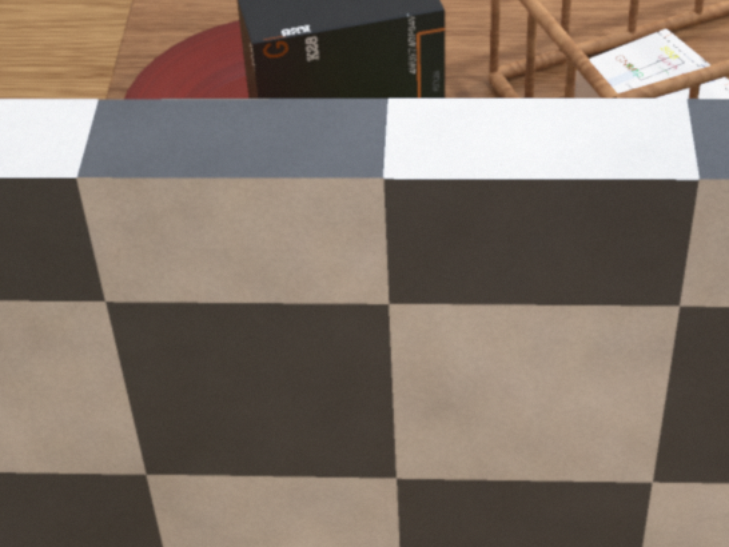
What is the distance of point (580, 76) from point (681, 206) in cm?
68.4

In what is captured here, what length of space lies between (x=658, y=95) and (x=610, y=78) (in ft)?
0.361

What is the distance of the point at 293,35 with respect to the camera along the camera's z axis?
68.5 centimetres

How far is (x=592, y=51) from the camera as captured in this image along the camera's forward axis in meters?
0.957

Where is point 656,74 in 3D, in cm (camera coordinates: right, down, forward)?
(17.4, -11.9, 90.2)

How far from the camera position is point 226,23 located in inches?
38.42

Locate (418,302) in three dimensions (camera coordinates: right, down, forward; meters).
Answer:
(0.009, 0.005, 0.258)

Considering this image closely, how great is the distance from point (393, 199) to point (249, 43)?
46.7 centimetres

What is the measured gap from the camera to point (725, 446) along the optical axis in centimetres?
28.2

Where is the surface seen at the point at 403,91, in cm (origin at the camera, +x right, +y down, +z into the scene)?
(1.9, -8.7, 72.3)

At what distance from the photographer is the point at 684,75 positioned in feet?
2.616

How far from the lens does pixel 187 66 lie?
0.953 m

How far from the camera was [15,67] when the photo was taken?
2406 millimetres

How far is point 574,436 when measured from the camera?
28.2 cm

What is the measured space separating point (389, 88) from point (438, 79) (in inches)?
0.96

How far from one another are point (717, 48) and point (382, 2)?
34.1 cm

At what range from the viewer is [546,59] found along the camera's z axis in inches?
37.35
